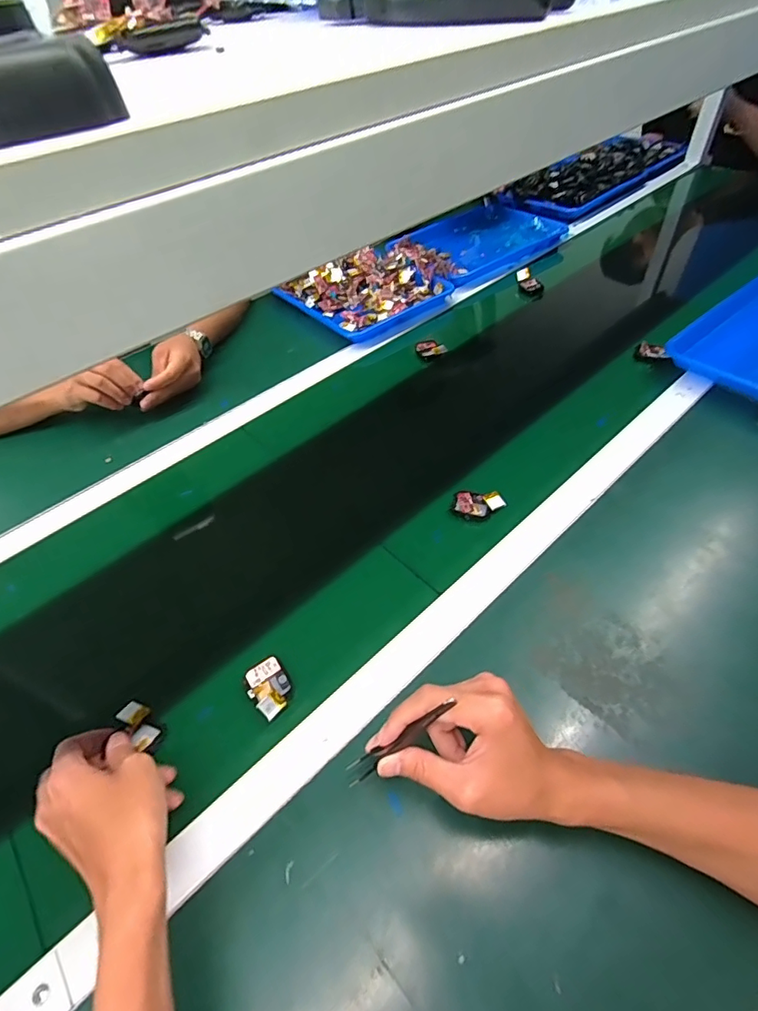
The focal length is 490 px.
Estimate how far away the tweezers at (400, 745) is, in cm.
34.8
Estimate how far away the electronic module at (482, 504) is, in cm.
58.1
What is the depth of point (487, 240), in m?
1.021
